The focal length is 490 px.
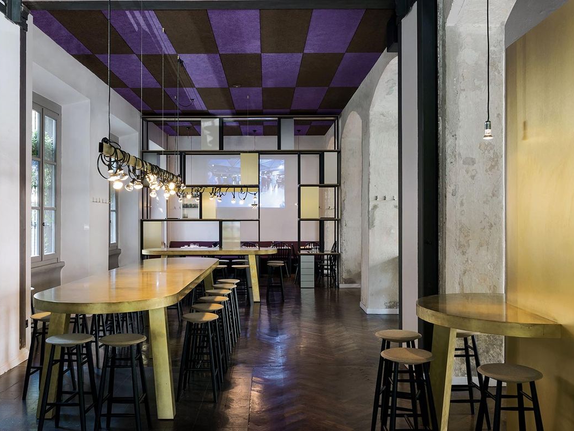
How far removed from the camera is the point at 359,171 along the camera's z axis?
921 centimetres

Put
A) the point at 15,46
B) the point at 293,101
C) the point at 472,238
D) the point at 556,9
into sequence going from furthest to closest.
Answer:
the point at 293,101 > the point at 15,46 > the point at 472,238 > the point at 556,9

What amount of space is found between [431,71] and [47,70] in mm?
4227

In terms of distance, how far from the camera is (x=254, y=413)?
330cm

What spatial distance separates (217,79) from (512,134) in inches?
208

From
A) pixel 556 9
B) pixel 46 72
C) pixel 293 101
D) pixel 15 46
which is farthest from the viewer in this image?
pixel 293 101

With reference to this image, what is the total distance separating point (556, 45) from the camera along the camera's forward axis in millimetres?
2326

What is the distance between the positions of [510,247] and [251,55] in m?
4.43

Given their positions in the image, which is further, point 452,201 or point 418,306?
point 452,201

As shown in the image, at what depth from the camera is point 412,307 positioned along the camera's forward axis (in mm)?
4258

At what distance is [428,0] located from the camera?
3950 mm

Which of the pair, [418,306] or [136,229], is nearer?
[418,306]

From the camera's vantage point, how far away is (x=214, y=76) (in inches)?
281

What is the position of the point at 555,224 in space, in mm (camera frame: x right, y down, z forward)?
(1295, 45, 2341)

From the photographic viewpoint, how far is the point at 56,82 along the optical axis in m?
5.99

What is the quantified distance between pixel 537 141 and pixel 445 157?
130cm

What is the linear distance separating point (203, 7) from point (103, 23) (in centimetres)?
127

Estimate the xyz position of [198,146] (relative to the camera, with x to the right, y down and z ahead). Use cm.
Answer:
(-223, -175, 1253)

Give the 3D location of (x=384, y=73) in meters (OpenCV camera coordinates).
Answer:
(1.21, -1.76, 6.11)

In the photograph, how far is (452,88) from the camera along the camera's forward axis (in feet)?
12.3

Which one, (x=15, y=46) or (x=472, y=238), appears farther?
(x=15, y=46)

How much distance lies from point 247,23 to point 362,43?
1.45 metres

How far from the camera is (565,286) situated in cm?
225
